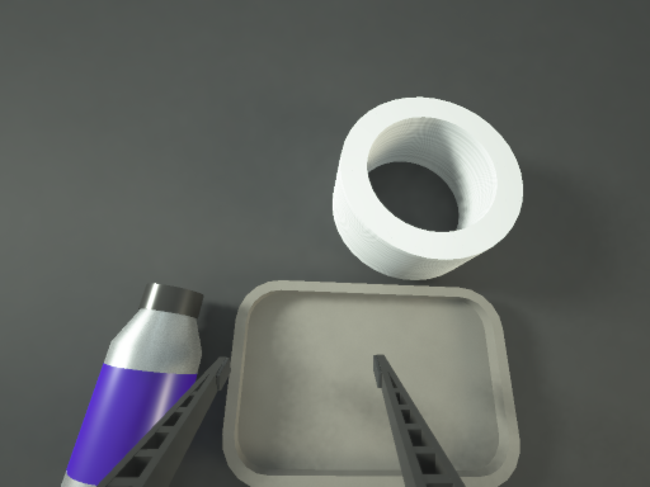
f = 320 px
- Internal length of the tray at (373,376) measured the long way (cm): 14
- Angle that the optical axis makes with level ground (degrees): 70
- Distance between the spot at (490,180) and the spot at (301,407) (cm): 17
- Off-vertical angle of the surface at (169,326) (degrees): 53
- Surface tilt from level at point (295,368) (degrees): 0
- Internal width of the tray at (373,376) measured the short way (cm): 9
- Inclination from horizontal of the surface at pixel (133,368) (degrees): 2
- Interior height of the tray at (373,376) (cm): 1
